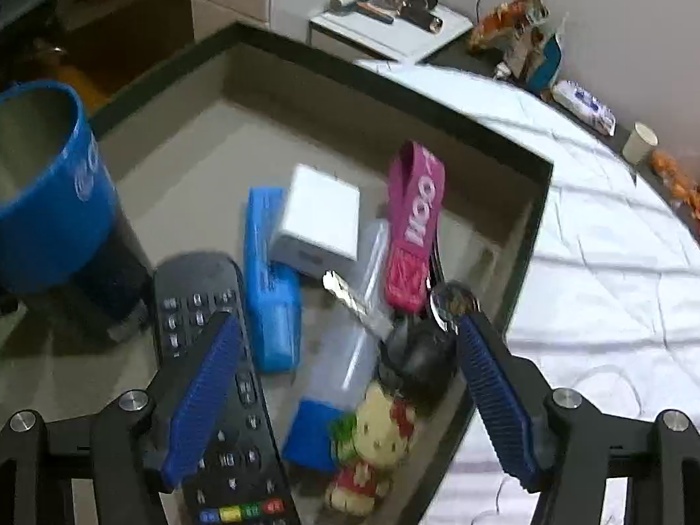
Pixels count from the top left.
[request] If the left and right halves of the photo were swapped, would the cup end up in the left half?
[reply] No.
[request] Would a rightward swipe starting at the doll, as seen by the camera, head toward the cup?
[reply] No.
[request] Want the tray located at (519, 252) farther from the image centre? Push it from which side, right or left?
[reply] Left.
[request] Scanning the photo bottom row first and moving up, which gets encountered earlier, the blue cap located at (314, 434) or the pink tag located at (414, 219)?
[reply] The blue cap.
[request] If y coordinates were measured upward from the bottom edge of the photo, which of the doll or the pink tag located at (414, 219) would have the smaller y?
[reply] The doll.
